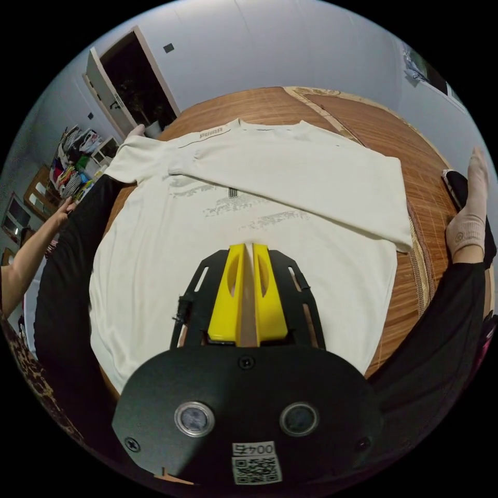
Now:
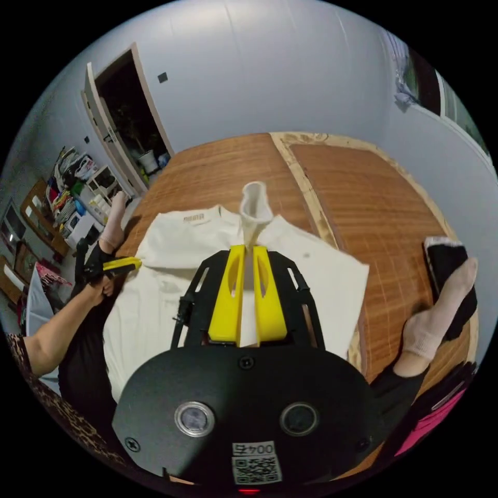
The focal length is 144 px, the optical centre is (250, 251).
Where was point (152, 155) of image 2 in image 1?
[158, 125]
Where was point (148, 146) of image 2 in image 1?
[153, 117]
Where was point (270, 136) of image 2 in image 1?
[282, 88]
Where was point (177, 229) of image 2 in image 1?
[193, 142]
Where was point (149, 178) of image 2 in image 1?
hidden
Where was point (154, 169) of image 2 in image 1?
hidden
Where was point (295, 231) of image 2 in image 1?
[320, 130]
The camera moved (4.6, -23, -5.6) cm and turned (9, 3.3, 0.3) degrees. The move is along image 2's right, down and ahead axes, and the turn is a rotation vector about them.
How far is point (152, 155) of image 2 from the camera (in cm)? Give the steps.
Match in image 1: (158, 125)
Lens distortion: too large to triangulate
Estimated depth ≈ 236.8 cm
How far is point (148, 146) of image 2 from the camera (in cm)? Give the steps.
Match in image 1: (153, 117)
Lens distortion: too large to triangulate
Estimated depth ≈ 231.6 cm
